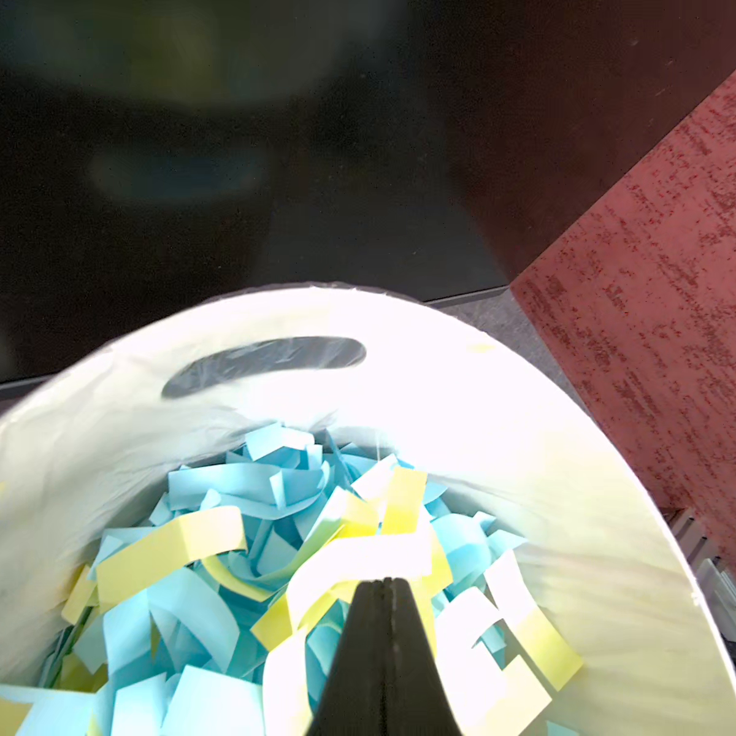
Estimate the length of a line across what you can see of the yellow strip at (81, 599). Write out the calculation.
Physical span ≈ 2.1 cm
Edge pixels: (70, 624), (91, 579)
Span in pixels = sqrt((91 - 70)^2 + (624 - 579)^2) = 50 px
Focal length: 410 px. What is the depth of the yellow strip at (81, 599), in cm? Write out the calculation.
Depth = focal length * physical span / span in pixels = 410 * 2.1 / 50 = 17.2 cm
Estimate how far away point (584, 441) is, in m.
0.20
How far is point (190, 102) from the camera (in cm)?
12.3
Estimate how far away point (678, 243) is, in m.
0.58
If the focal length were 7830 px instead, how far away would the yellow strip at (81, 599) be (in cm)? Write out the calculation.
Depth = focal length * physical span / span in pixels = 7830 * 2.1 / 50 = 328.9 cm
